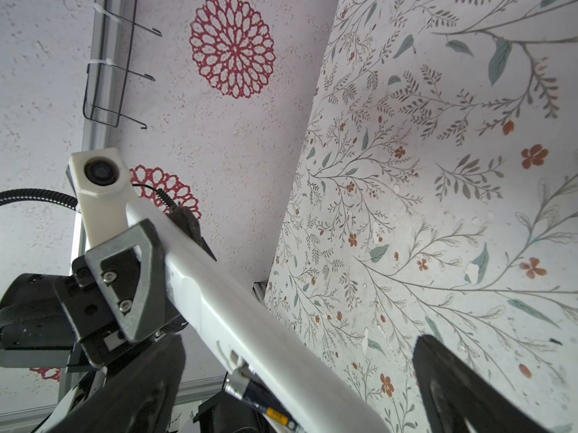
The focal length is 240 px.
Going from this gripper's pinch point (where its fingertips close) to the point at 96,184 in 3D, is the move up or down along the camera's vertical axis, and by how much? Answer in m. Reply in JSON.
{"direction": "up", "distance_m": 0.072}

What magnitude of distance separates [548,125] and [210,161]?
1.705ft

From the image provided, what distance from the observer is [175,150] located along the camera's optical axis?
50.4 centimetres

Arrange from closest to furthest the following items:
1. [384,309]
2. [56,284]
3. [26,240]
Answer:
[56,284], [384,309], [26,240]

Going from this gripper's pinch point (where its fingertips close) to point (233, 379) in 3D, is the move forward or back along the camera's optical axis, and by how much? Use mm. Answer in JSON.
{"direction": "forward", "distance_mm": 27}

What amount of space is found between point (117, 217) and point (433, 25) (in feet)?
1.231

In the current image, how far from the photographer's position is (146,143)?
48.1cm

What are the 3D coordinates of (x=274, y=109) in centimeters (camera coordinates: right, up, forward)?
(-3.2, 23.5, 56.1)

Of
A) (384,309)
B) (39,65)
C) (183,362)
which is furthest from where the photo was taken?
(39,65)

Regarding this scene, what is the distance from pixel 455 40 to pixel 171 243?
32.2cm

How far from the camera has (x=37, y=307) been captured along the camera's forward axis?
0.680 ft

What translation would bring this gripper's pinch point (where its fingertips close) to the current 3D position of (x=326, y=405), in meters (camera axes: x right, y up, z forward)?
(0.012, -0.024, 0.004)

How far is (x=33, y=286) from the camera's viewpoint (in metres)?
0.216

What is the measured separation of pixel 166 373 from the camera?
0.087 meters

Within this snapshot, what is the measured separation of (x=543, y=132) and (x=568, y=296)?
0.112 meters

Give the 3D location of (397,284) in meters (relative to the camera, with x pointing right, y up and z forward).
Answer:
(0.124, -0.071, 0.271)

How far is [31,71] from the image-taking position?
0.389m

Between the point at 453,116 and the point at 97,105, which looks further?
the point at 97,105

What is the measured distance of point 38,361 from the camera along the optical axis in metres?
0.216

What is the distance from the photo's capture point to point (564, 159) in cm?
16.2

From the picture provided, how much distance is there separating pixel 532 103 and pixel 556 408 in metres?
0.204

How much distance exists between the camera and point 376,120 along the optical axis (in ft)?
1.091

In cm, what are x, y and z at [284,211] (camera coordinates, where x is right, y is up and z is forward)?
(-1.0, 1.4, 64.6)

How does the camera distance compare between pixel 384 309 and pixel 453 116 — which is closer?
pixel 453 116

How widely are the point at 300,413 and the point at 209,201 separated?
1.657 feet

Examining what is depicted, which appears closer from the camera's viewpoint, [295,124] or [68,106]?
[68,106]

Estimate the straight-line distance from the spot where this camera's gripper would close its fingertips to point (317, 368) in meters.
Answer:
0.022
